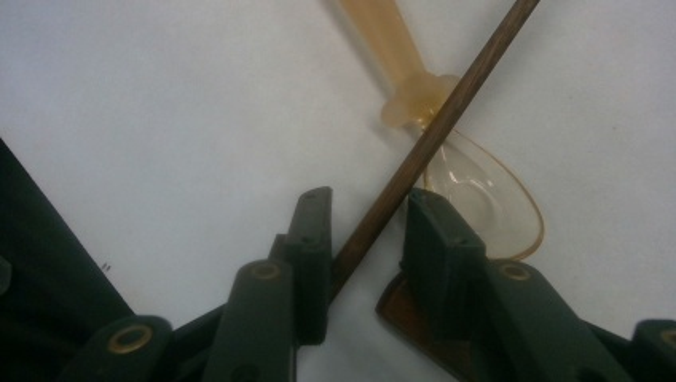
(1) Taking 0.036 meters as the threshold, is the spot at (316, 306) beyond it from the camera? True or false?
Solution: true
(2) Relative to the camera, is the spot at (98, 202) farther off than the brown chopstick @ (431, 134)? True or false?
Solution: true
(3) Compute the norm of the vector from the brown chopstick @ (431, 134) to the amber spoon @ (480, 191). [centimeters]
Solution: 3
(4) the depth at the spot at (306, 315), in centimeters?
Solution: 7
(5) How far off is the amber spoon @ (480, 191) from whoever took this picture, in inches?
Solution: 4
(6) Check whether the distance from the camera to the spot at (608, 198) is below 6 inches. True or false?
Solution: true
